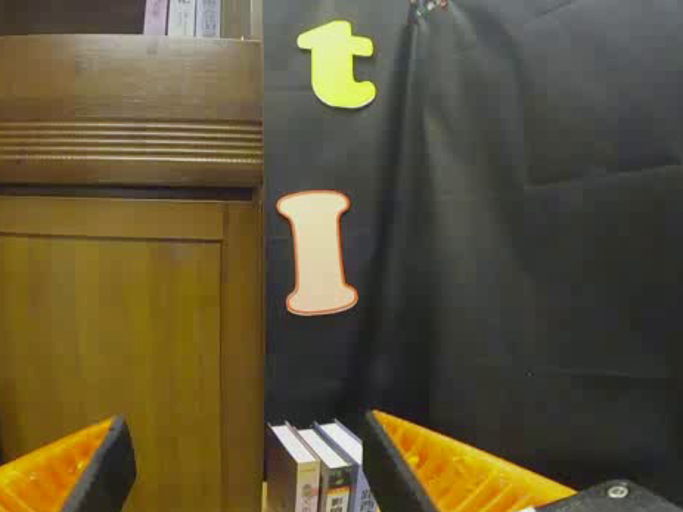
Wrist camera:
Q1. Out of the surface at (257,381) and the surface at (282,151), which one is the farther away?
A1. the surface at (282,151)

Q2. In three-dimensional space, how far apart are the surface at (522,179) and the surface at (275,139)?
A2. 54.3 cm

Q3. How far off is the surface at (316,77) from whoever took this picture?
A3. 107.6 cm

Q4. Estimate the camera's range to the surface at (365,310).
A4. 107.1 cm

